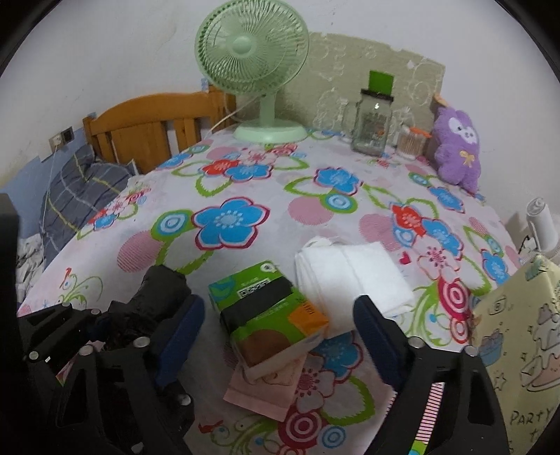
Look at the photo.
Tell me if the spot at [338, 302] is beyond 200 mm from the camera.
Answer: no
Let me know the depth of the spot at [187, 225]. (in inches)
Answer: approximately 8.8 in
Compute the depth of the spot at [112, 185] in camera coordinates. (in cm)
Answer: approximately 62.6 cm
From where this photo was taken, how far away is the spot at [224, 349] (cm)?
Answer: approximately 13.3 cm
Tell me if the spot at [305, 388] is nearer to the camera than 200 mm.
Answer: yes
